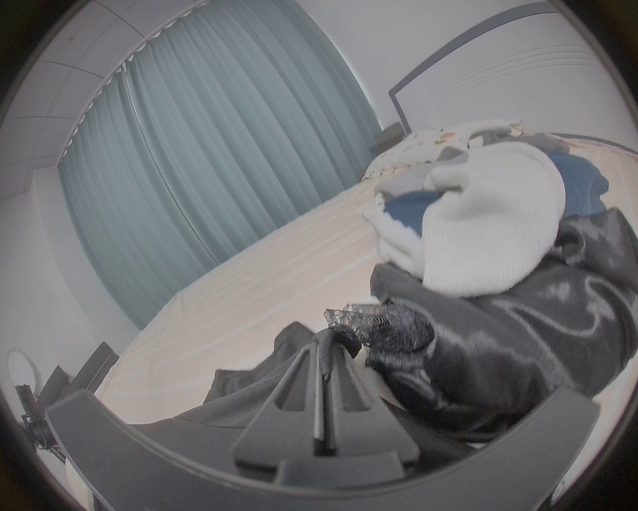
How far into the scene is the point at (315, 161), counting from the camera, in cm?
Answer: around 121 cm
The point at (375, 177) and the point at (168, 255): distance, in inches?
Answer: around 68 in
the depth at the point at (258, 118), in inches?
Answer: around 40 in
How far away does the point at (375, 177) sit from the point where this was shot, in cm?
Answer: around 78 cm
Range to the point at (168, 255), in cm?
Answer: around 124 cm
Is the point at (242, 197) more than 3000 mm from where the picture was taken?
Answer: no
